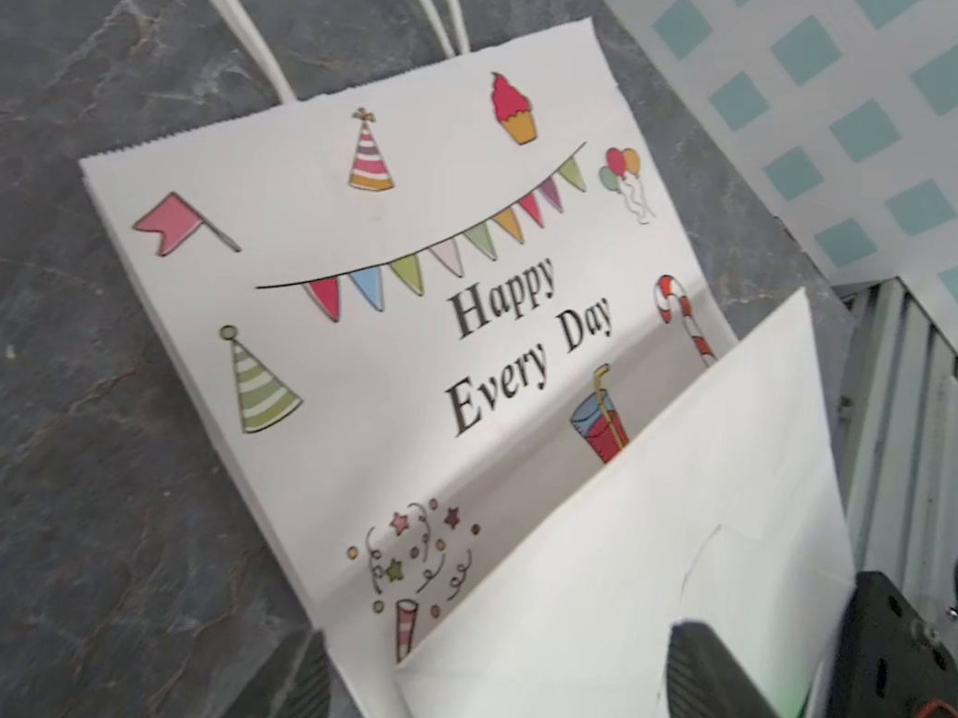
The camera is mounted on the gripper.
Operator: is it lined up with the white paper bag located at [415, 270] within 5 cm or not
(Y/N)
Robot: Y
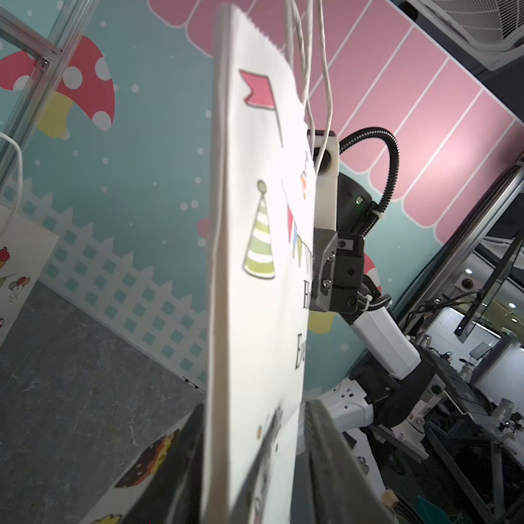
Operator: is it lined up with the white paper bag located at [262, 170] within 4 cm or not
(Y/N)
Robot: N
